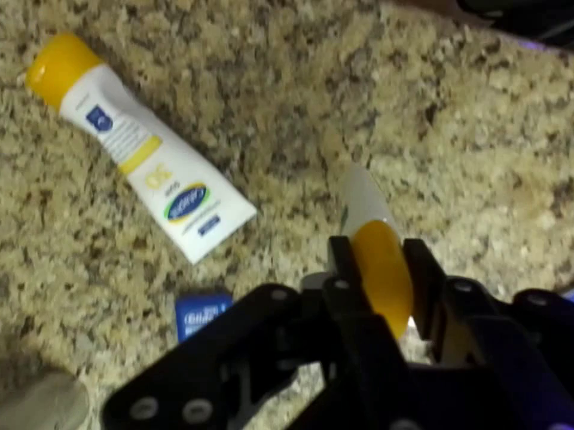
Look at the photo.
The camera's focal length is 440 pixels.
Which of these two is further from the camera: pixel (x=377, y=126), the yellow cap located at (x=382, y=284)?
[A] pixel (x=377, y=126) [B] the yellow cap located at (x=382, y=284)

A

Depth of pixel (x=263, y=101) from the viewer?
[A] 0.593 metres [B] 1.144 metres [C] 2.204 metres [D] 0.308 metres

D

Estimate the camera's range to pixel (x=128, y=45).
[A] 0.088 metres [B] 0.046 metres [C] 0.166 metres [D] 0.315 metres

D

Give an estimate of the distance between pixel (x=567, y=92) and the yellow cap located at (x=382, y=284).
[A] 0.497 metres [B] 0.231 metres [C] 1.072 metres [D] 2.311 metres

B

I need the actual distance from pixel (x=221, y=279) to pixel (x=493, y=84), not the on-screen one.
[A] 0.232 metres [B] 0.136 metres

A

